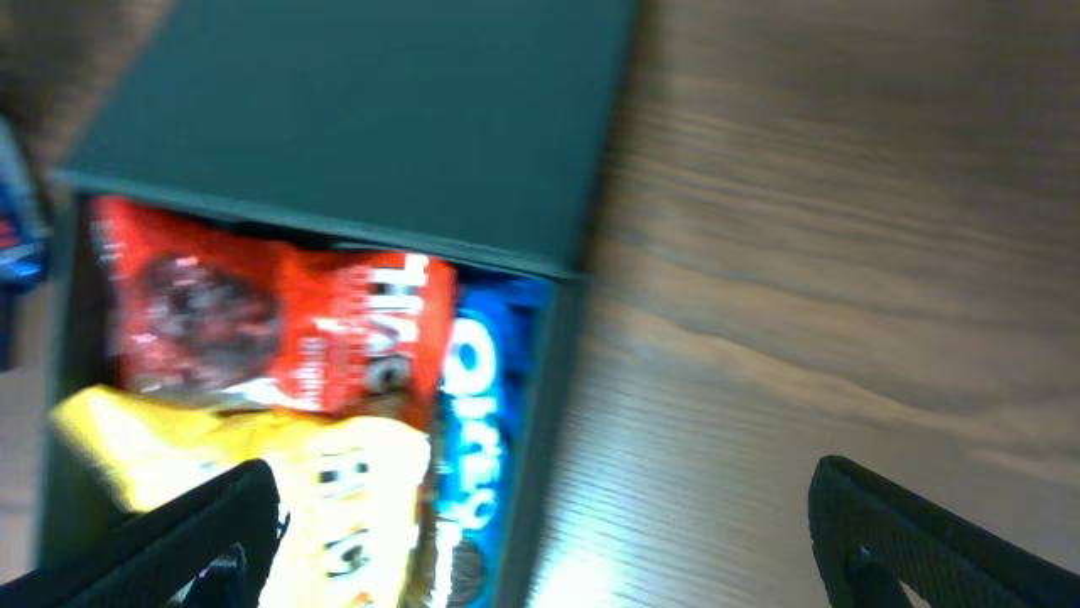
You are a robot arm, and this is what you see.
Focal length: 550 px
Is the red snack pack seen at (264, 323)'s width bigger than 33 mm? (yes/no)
Yes

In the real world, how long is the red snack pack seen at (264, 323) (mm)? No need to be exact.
My estimate is 141 mm.

